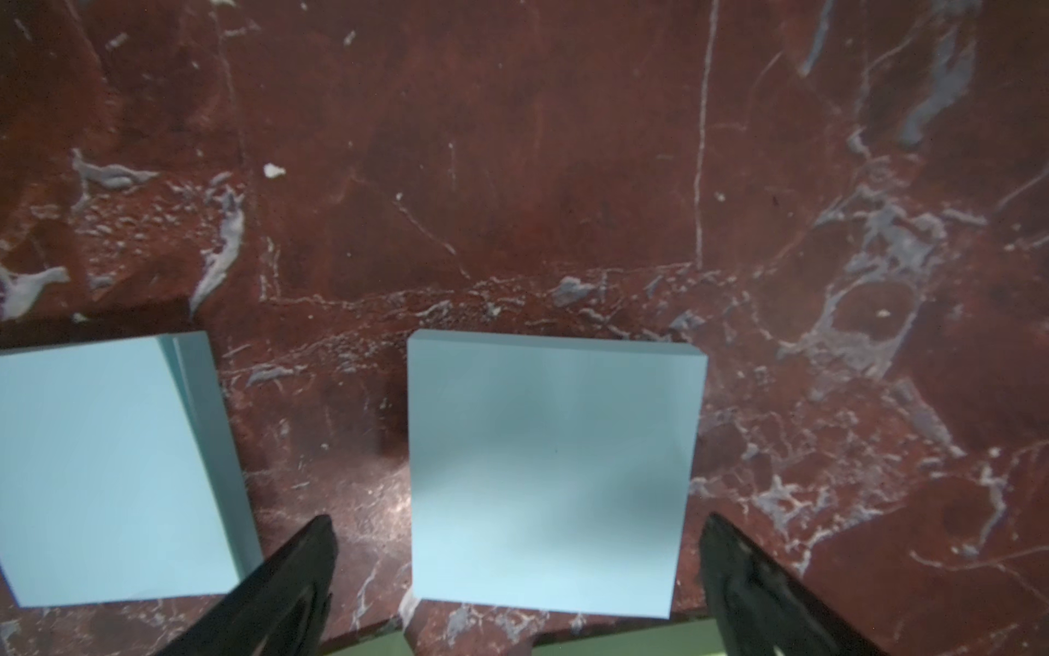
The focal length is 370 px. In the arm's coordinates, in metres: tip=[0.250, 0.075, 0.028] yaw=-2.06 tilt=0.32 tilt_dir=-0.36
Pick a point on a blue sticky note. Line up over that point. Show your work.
Blue sticky note: pixel (553, 465)
Spot straight below the gripper: (519, 511)
Gap right in the picture ~ 0.009 m
Gap up in the picture ~ 0.014 m
Picture right, in the arm's axes = (cos(yaw), sin(yaw)) = (cos(-2.06), sin(-2.06)) = (-0.470, -0.883)
Picture up, in the arm's axes = (-sin(yaw), cos(yaw)) = (0.883, -0.470)
Move = gap right * picture right + gap up * picture up = 0.009 * (-0.470, -0.883) + 0.014 * (0.883, -0.470) = (0.008, -0.015) m
Goal = tip + move = (0.250, 0.075) + (0.008, -0.015) = (0.258, 0.060) m
Distance to move = sqrt(0.008**2 + (-0.015)**2) = 0.017 m
Already lined up (within 0.02 m)? 0.017 < 0.02, so yes
